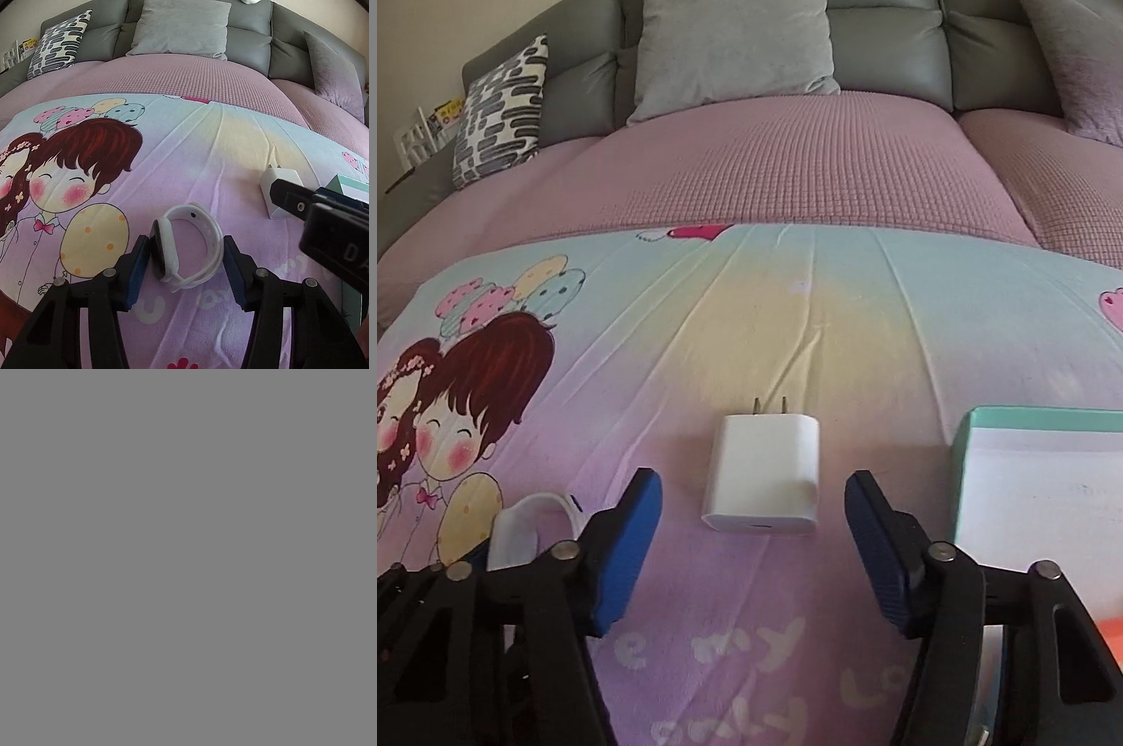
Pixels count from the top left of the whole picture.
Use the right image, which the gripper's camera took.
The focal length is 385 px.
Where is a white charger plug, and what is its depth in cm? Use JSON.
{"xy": [762, 474], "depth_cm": 13.6}
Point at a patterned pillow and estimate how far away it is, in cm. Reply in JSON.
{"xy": [502, 109], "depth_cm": 65.2}
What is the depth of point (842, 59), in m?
0.530
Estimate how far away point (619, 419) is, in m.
0.188
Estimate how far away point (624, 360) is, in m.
0.212
